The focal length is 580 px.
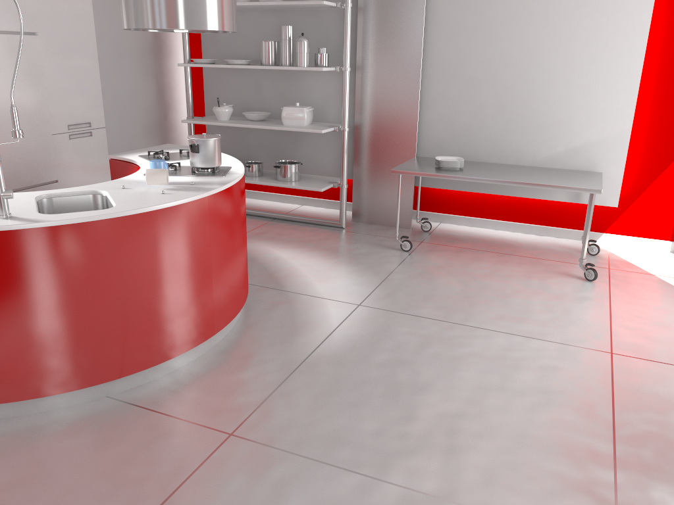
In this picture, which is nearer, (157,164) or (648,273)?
(157,164)

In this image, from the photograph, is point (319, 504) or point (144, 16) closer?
point (319, 504)

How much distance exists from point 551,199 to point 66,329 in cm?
393

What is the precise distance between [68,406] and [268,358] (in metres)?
0.97

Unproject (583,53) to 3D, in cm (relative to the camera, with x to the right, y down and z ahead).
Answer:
(192, -155, 454)

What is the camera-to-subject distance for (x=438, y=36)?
194 inches

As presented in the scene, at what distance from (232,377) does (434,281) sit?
1824 mm

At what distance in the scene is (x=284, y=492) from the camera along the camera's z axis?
2160 mm

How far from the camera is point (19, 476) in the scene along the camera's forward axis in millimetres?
2214

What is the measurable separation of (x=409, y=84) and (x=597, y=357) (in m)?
2.89

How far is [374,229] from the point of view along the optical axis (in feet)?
17.8

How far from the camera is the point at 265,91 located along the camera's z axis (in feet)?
18.8

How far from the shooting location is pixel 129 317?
266cm

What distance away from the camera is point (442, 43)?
4.93m

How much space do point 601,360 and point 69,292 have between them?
268cm

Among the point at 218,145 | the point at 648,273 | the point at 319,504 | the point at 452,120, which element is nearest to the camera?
the point at 319,504

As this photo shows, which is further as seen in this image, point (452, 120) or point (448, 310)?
point (452, 120)

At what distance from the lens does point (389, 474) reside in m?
2.26

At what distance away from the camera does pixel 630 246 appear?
5.07 meters

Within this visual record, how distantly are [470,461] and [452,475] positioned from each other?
4.8 inches

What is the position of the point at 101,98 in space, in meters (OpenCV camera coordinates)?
(-2.13, -1.39, 5.27)

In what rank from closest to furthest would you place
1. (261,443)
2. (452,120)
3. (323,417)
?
(261,443), (323,417), (452,120)

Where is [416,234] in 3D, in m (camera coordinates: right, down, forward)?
(0.73, -0.16, 5.31)
